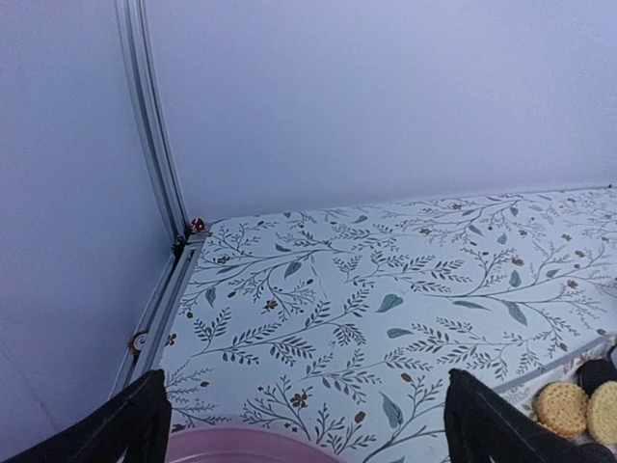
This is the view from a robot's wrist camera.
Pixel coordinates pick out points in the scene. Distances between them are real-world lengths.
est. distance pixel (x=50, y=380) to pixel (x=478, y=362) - 36 centimetres.
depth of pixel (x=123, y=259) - 35 centimetres.
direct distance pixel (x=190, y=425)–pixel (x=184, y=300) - 15 centimetres.
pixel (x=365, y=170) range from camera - 48 centimetres.
